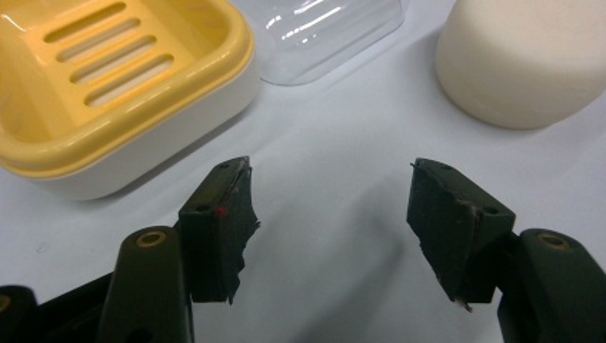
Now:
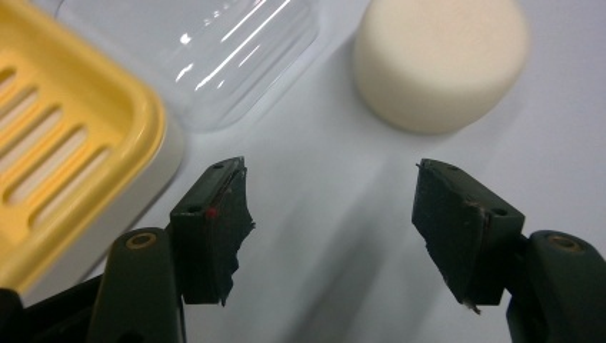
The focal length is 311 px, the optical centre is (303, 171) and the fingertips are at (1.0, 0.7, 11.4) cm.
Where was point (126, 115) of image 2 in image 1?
[213, 45]
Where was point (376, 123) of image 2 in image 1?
[450, 111]
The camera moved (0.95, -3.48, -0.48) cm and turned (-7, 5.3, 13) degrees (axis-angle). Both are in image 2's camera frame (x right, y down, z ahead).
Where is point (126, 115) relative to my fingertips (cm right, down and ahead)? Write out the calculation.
Match in image 1: (213, 45)
Lens distortion: small
Corrected for the turn = (213, 45) rotated by (7, -5.3, -13) degrees = (141, 23)
Parallax in y = 23 - 115 = -92 px
Pixels from centre = 23 - 171 = -148 px
Depth = (focal length * move down - pixels from centre * move ahead) / parallax = (311 * (-3.48) - (-148) * (-0.48)) / (-92) = (-1082.28 - 71.04) / (-92) = -1153.32 / (-92) = 12.5 cm
Right of the camera = (x - centre x) * depth / focal length = (126 - 303) * 12.5 / 311 = -7.1 cm
Down from the camera = (y - centre y) * depth / focal length = (115 - 171) * 12.5 / 311 = -2.3 cm
Offset = (right, down, depth) - fingertips = (-7.1, -2.3, 12.5) - (1.0, 0.7, 11.4) = (-8.1, -3.0, 1.1) cm
If I closed now, would that point be between the fingertips? no
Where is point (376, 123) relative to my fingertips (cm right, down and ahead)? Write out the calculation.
Match in image 1: (450, 111)
Lens distortion: small
Corrected for the turn = (450, 111) rotated by (7, -5.3, -13) degrees = (400, 45)
Parallax in y = 45 - 123 = -78 px
Pixels from centre = 45 - 171 = -126 px
Depth = (focal length * move down - pixels from centre * move ahead) / parallax = (311 * (-3.48) - (-126) * (-0.48)) / (-78) = (-1082.28 - 60.48) / (-78) = -1142.76 / (-78) = 14.7 cm
Right of the camera = (x - centre x) * depth / focal length = (376 - 303) * 14.7 / 311 = 3.5 cm
Down from the camera = (y - centre y) * depth / focal length = (123 - 171) * 14.7 / 311 = -2.3 cm
Offset = (right, down, depth) - fingertips = (3.5, -2.3, 14.7) - (1.0, 0.7, 11.4) = (2.5, -3.0, 3.3) cm
If I closed now, would that point be between the fingertips? no
